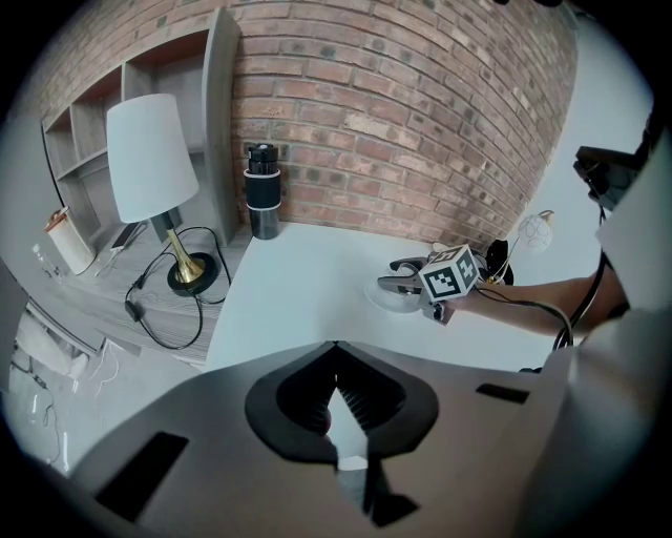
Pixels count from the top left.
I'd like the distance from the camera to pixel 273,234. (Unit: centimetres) 44.8 cm, roughly.
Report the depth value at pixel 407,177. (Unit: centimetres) It's 45.5 cm away.
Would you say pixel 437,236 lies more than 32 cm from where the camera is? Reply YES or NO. YES.
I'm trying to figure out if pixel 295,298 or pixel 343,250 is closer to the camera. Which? Pixel 295,298, I think.
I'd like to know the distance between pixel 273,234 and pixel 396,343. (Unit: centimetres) I'd say 42.8 cm.
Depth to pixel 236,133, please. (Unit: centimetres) Looks like 31.7 cm.
